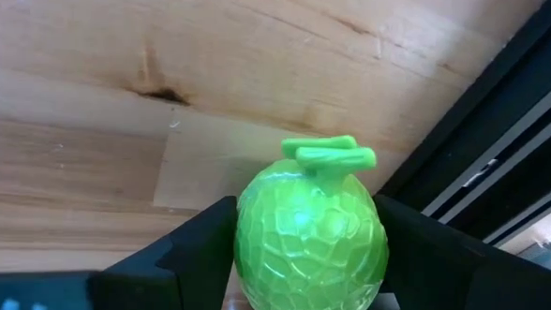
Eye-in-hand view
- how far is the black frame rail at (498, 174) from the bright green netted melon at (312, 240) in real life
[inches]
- Roughly 3.0 in in a straight line.
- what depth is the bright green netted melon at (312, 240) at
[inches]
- Depth: 3.0 in.
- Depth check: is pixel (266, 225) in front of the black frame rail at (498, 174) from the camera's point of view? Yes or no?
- Yes
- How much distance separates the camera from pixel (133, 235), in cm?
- Approximately 12.6 cm.
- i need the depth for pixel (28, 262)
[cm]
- Estimated at 12.2 cm.
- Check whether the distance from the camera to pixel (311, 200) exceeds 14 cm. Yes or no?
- No
